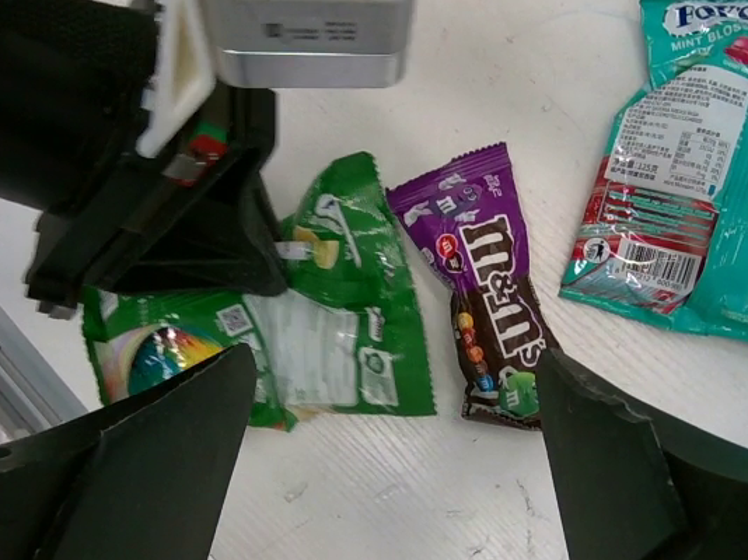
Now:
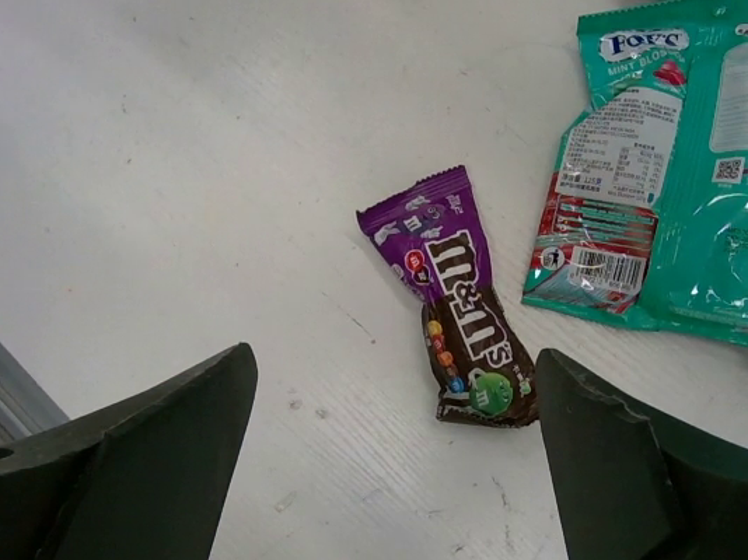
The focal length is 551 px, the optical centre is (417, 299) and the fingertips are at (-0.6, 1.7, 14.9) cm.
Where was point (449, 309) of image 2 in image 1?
[482, 301]
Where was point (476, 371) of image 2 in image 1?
[508, 370]
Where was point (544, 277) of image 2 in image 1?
[586, 271]
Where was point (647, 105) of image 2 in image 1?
[715, 86]
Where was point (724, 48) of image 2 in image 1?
out of view
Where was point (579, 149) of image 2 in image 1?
[634, 131]
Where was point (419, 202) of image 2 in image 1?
[454, 181]
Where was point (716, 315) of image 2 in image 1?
out of view
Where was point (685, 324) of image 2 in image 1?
[737, 329]
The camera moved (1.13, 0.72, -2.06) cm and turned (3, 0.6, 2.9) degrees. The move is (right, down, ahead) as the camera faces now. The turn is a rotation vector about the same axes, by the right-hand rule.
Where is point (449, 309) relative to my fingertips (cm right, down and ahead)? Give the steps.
Match in image 1: (482, 301)
Lens distortion: small
With the camera's turn undone = (482, 301) rotated by (-3, -0.6, -2.9) degrees = (477, 327)
Shift in x = 477 - 449 = 28 px
Pixels from centre = 477 - 417 = 60 px
Depth = (focal length * move right - pixels from centre * move ahead) / shift = (551 * 1.13 - 60 * (-2.06)) / 28 = (622.63 - (-123.6)) / 28 = 746.23 / 28 = 26.7 cm
Right of the camera = (x - centre x) * depth / focal length = (449 - 417) * 26.7 / 551 = 1.6 cm
Down from the camera = (y - centre y) * depth / focal length = (309 - 299) * 26.7 / 551 = 0.5 cm
Offset = (right, down, depth) - fingertips = (1.6, 0.5, 26.7) - (-0.6, 1.7, 14.9) = (2.2, -1.2, 11.8) cm
Would closing now pinch that exact spot? no
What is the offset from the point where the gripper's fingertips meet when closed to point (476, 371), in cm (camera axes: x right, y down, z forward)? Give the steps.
Match in image 1: (508, 370)
Lens distortion: small
With the camera's turn undone = (508, 370) rotated by (-3, -0.6, -2.9) degrees = (507, 395)
Shift in x = 507 - 476 = 31 px
Pixels from centre = 507 - 417 = 90 px
Depth = (focal length * move right - pixels from centre * move ahead) / shift = (551 * 1.13 - 90 * (-2.06)) / 31 = (622.63 - (-185.4)) / 31 = 808.03 / 31 = 26.1 cm
Right of the camera = (x - centre x) * depth / focal length = (476 - 417) * 26.1 / 551 = 2.8 cm
Down from the camera = (y - centre y) * depth / focal length = (371 - 299) * 26.1 / 551 = 3.4 cm
Offset = (right, down, depth) - fingertips = (2.8, 3.4, 26.1) - (-0.6, 1.7, 14.9) = (3.4, 1.7, 11.2) cm
Would closing now pinch that exact spot? no
